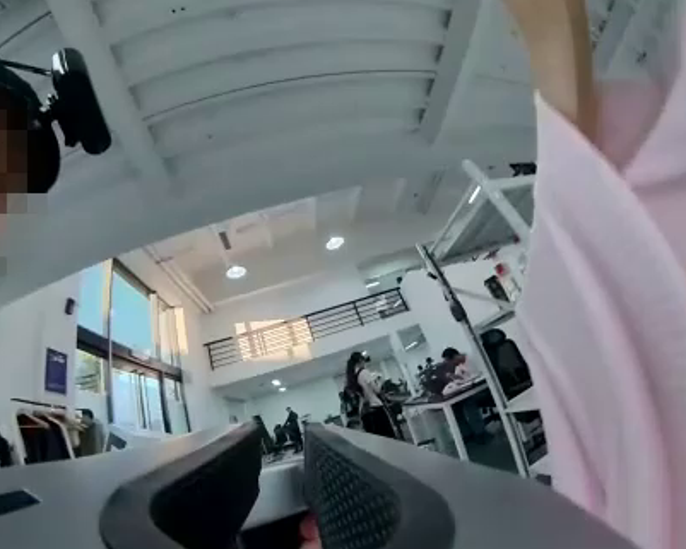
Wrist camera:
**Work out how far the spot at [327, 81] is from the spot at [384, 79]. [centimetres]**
approximately 37.8 cm

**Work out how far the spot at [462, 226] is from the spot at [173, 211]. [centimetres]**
approximately 166.3 cm

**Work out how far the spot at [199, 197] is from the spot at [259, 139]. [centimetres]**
approximately 53.4 cm

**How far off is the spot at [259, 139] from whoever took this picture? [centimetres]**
approximately 148.9 cm

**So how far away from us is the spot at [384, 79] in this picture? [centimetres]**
approximately 146.7 cm

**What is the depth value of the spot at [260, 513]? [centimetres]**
approximately 10.2 cm

